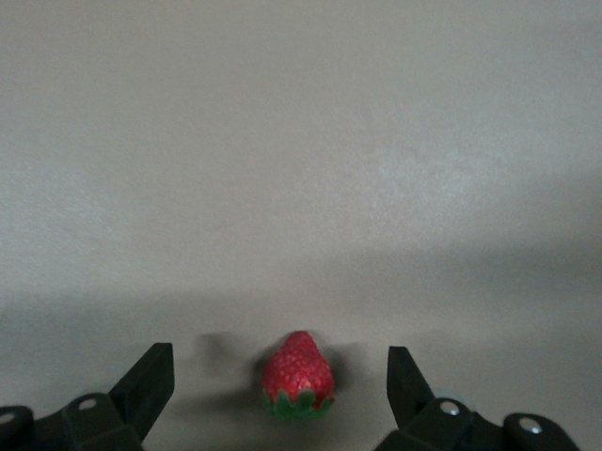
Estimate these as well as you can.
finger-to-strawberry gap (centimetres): 2.6
